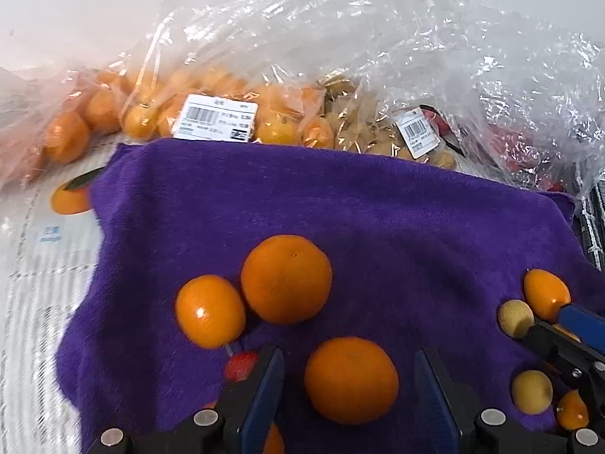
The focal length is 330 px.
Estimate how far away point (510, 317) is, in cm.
19.2
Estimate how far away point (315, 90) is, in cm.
23.4
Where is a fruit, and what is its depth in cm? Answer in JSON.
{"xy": [209, 308], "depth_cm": 13.1}
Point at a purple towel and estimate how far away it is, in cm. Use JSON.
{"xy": [424, 247], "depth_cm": 22.0}
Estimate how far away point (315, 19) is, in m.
0.212
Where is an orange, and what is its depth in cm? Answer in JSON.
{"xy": [287, 273], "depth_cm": 14.2}
